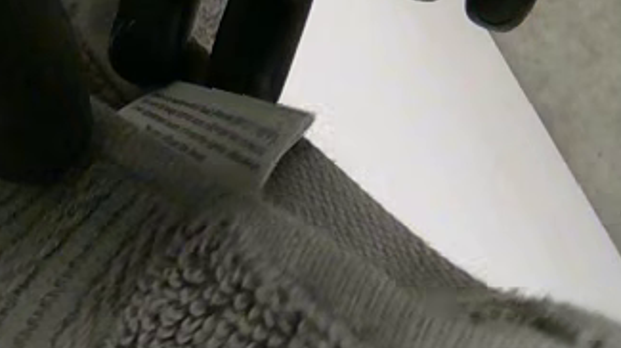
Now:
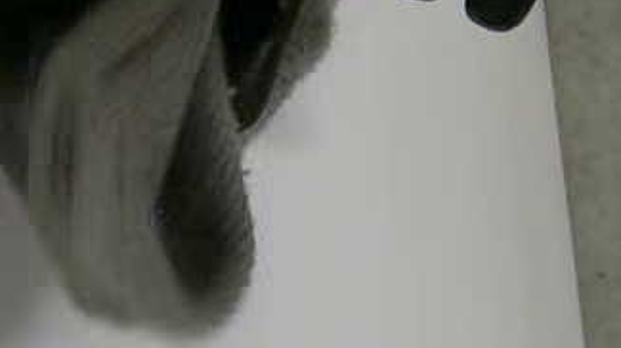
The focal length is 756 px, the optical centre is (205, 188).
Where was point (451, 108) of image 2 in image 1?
[411, 115]
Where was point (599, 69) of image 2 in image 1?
[536, 18]
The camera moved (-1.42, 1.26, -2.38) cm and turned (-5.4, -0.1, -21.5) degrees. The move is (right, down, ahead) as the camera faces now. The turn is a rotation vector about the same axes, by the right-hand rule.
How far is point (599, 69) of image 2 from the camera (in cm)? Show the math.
Same point in image 1: (536, 18)
Lens distortion: small
With the camera's turn undone = (536, 18) rotated by (5.4, 0.1, 21.5) degrees = (597, 81)
Parallax in y = 81 - 69 = 12 px
Pixels from centre = 81 - 188 = -107 px
Depth = (focal length * move down - pixels from centre * move ahead) / parallax = (756 * 1.26 - (-107) * (-2.38)) / 12 = (952.56 - 254.66) / 12 = 697.9 / 12 = 58.2 cm
